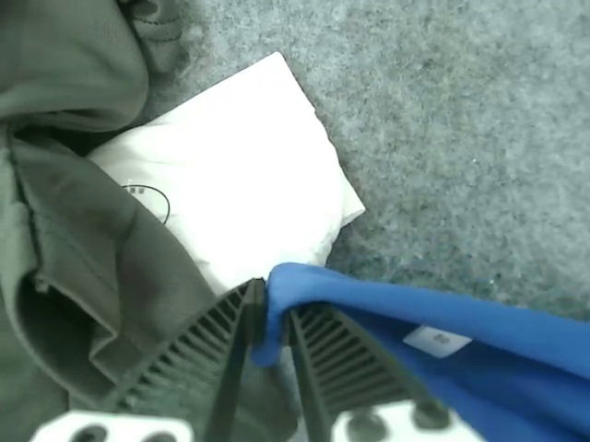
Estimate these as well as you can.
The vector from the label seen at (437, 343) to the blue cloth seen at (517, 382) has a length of 2.9 centimeters.
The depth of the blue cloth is 13.2 centimeters.
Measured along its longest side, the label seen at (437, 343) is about 1.6 centimeters.
